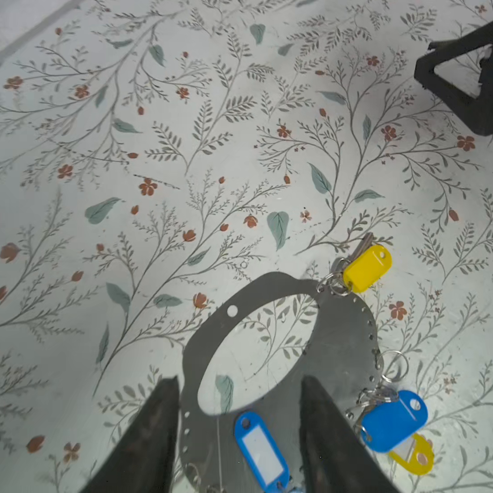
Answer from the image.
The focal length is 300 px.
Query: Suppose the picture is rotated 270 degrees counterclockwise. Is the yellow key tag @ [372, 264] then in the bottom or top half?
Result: bottom
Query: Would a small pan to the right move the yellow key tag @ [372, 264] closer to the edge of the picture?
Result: no
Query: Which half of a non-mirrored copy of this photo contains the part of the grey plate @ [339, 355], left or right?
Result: right
